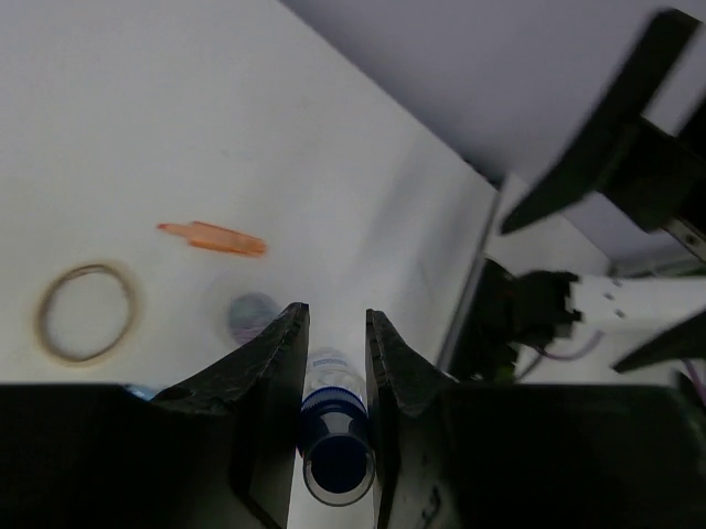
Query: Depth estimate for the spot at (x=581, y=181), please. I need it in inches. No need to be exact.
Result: 9 inches
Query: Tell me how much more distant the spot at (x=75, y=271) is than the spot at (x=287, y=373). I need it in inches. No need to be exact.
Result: 12 inches
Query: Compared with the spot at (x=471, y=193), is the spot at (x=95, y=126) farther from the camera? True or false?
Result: false
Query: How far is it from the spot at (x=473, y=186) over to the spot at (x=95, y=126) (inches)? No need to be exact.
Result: 21 inches
